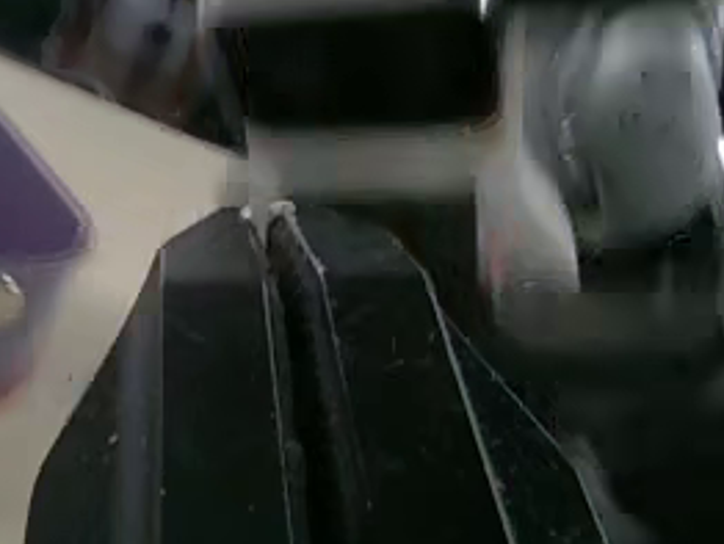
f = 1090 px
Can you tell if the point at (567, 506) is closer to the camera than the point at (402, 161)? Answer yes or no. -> Yes.
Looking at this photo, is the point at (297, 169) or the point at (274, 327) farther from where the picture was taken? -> The point at (297, 169).
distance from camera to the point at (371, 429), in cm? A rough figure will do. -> 6 cm.
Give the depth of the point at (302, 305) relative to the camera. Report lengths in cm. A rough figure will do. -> 7 cm.
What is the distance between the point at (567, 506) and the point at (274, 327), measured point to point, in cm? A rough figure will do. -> 2 cm.
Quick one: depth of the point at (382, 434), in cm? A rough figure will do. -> 6 cm.
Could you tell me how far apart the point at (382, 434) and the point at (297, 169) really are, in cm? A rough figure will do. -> 10 cm.
